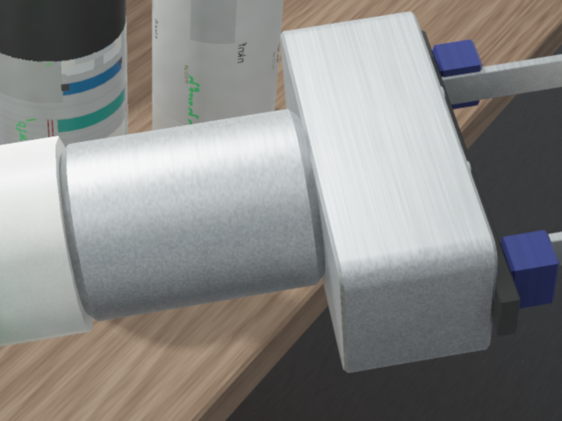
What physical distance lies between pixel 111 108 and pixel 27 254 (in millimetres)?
285

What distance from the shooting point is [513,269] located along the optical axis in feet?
1.261

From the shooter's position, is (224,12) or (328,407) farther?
(328,407)

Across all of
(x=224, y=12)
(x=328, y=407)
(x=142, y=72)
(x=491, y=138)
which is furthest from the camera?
(x=491, y=138)

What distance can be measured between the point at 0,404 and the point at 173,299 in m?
0.281

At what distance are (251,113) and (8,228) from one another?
398 mm

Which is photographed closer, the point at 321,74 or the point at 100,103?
the point at 321,74

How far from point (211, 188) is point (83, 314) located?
58 mm

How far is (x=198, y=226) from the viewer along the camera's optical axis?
1.283 ft

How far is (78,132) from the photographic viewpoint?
25.82 inches

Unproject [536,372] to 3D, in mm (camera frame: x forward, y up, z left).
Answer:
(1700, -212, -334)

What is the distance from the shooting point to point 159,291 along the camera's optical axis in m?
0.400

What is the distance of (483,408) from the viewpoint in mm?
1648

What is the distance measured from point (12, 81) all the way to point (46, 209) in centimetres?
26.1

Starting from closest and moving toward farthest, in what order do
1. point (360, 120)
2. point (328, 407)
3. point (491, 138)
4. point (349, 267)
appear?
1. point (349, 267)
2. point (360, 120)
3. point (328, 407)
4. point (491, 138)

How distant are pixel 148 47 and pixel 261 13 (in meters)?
0.188

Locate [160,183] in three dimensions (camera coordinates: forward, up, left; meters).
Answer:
(0.392, 0.008, 0.037)

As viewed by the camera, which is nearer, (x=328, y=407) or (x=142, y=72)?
(x=142, y=72)

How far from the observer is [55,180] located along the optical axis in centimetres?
39.1

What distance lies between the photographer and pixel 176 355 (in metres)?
0.688

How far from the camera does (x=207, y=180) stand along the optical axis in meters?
0.393

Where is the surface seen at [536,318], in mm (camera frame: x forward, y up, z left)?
(1774, -148, -349)

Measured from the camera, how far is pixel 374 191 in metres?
0.386
